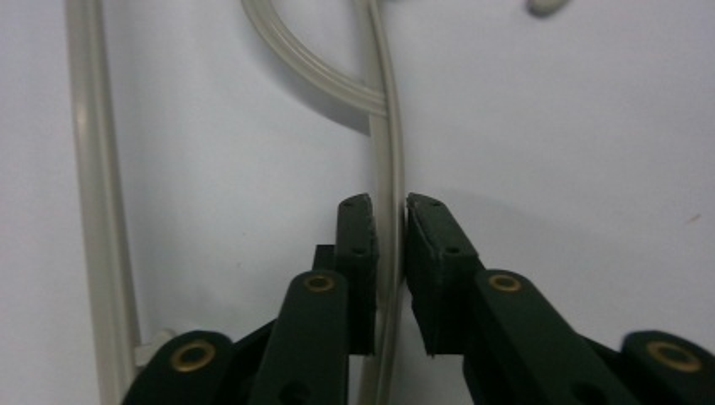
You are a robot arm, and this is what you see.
**If you measured from the camera, would the surface at [120, 284] or the surface at [582, 85] be closer?**
the surface at [120, 284]

**Please tell me the depth of the surface at [358, 78] as seen from the camera. (Unit: millimeters)**
115 millimeters

**In terms of distance from the camera, does the surface at [354, 201] exceed the surface at [199, 250]?**
no

**So how far is the surface at [199, 250] from the surface at [697, 319] in millimeters?**
151 millimeters

**Report the depth value at the surface at [478, 71]. (Unit: millimeters)**
131 millimeters

**Estimate how far the surface at [478, 71] lies from the surface at [582, 85] in the physical scene. (Unit: millimeters)**
37 millimeters

**What's the depth to the surface at [697, 319] in millimeters?**
107 millimeters

